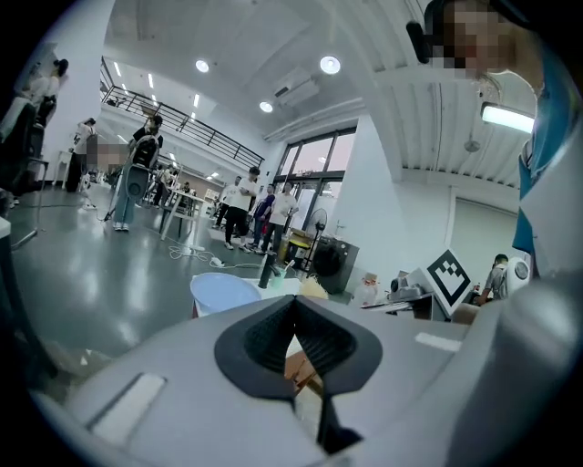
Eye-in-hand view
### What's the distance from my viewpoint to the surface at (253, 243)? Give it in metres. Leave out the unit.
3.13

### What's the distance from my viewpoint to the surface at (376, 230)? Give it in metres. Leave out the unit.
2.33

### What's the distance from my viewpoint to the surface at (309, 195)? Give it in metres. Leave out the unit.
4.15

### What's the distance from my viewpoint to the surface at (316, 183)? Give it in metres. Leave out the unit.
4.01

